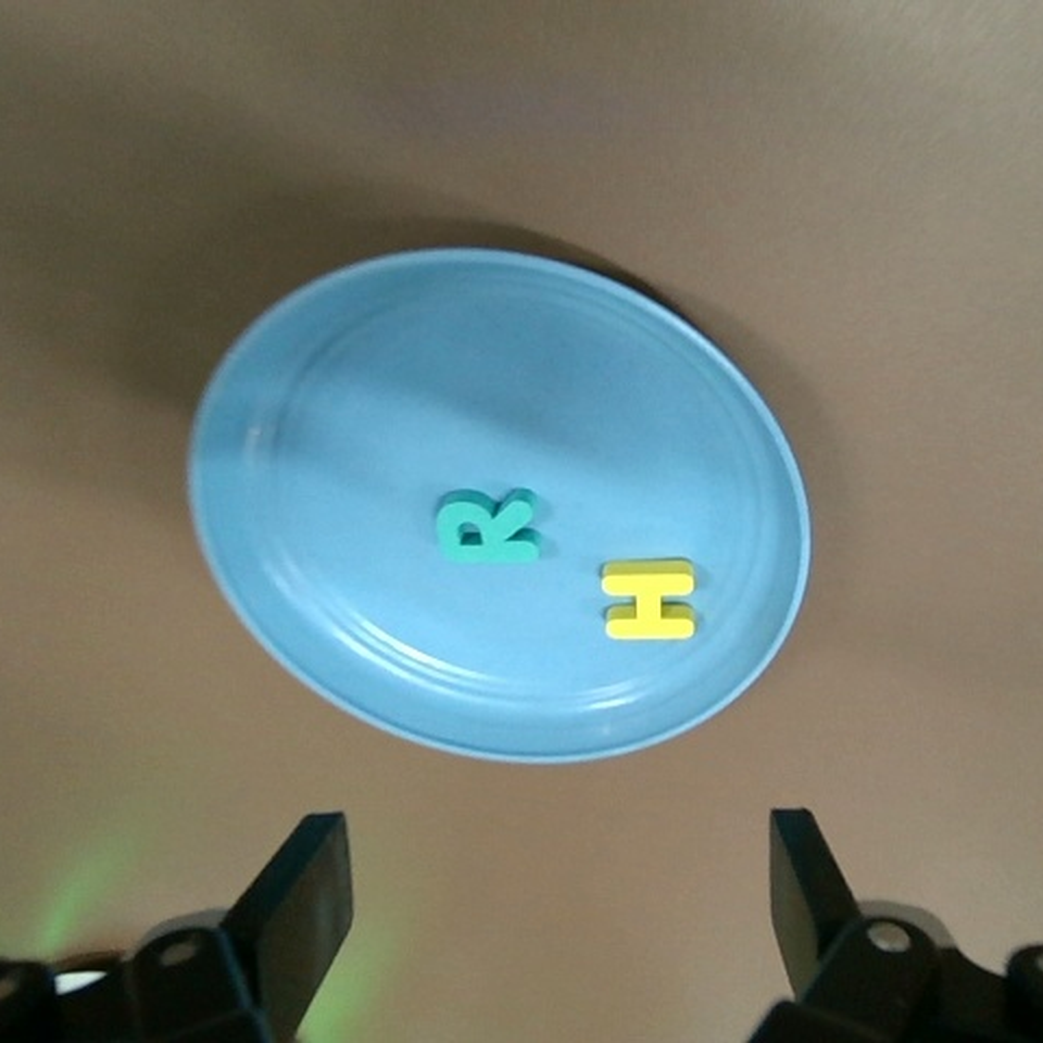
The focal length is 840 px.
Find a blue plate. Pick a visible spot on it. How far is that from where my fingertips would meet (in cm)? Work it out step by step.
Where the fingertips would meet: pixel (560, 831), depth ≈ 16.4 cm
Blue plate: pixel (424, 385), depth ≈ 25.7 cm
Ahead = object depth − fingertip depth = 25.7 − 16.4 = 9.3 cm
Right of the fingertips ≈ -4.8 cm
Down from the fingertips ≈ -10.2 cm
Straight-line distance = √(ahead² + right² + down²) = √(9.3² + (-4.8)² + (-10.2)²) = 14.6 cm
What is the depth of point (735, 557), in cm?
28.3
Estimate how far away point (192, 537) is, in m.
0.306
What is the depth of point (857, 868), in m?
0.388
